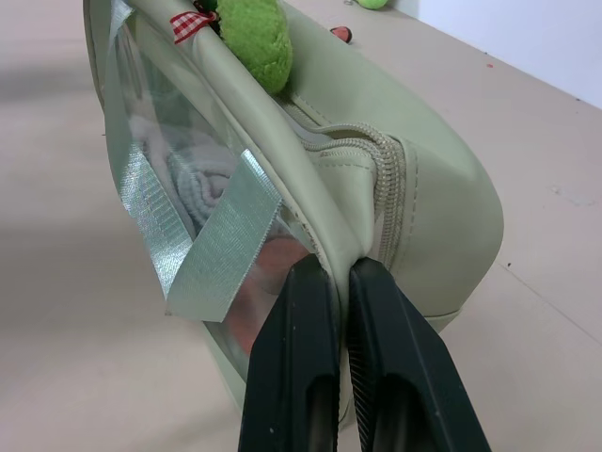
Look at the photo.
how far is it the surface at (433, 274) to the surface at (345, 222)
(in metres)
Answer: About 0.049 metres
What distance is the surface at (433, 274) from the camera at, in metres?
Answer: About 0.121 metres
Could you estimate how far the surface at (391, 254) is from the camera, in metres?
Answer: About 0.109 metres
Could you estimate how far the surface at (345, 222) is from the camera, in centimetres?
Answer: About 8.9 centimetres
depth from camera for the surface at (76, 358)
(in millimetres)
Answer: About 198 millimetres
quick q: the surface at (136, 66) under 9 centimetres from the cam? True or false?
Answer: False
